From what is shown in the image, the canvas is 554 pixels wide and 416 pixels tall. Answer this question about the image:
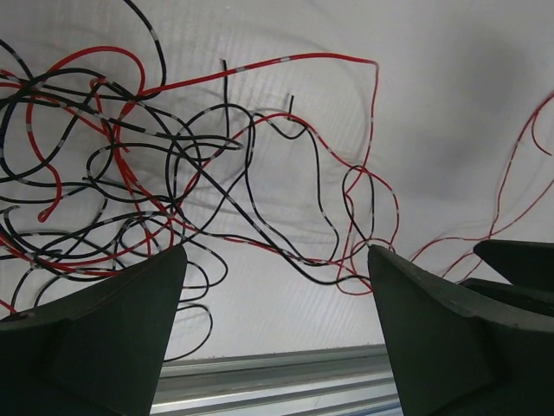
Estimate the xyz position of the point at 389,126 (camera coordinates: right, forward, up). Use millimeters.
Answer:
(76, 208, 58)

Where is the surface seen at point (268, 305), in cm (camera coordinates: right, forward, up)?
(0.1, 24.2, -6.1)

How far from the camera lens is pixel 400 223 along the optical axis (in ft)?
0.830

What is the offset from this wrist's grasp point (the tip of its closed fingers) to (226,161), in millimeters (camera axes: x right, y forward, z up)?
(-21, 31, 48)

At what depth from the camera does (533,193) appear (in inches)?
11.83

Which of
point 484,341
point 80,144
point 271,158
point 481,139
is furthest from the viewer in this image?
point 481,139

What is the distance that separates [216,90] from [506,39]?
7.65 inches

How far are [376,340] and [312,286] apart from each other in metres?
0.116

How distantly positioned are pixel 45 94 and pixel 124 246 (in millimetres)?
80

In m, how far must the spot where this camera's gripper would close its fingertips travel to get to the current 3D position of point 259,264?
0.073

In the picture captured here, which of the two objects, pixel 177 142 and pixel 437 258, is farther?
pixel 437 258

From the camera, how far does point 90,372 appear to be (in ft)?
0.254

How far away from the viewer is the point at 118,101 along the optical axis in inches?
5.86

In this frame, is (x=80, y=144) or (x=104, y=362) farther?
(x=80, y=144)

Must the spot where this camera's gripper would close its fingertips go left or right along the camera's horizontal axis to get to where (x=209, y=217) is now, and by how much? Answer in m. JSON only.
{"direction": "left", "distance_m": 0.031}

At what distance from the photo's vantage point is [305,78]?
17.5 cm

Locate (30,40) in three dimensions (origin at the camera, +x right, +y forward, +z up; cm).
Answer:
(-9.1, 12.9, 6.9)

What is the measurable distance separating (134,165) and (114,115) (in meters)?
0.024

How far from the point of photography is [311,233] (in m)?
0.225

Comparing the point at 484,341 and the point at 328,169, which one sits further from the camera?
the point at 328,169

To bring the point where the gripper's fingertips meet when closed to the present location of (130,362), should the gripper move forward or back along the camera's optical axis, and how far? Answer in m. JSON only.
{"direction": "back", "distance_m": 0.052}

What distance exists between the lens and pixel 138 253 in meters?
0.185

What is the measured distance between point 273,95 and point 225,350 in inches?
7.07

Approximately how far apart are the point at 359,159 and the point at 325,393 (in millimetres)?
237

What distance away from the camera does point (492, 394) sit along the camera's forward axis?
0.206 ft

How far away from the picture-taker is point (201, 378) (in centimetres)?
25.5

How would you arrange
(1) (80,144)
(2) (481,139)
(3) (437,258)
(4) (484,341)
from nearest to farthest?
1. (4) (484,341)
2. (1) (80,144)
3. (2) (481,139)
4. (3) (437,258)
